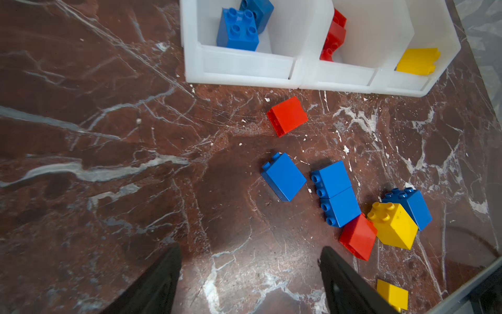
<question>Which sideways direction should the gripper take to line up with the tall blue brick seen at x=408, y=197?</question>
<answer>Right.</answer>
<question>Given that the blue lego seen at x=281, y=174 won't move, must the yellow square plastic brick seen at x=396, y=227 go left or right to reach it?</question>
<answer>Left.</answer>
<question>Is the blue lego seen at x=281, y=174 located up or down from the yellow square plastic brick seen at x=396, y=227, as seen in the picture?</question>
<answer>Up.</answer>
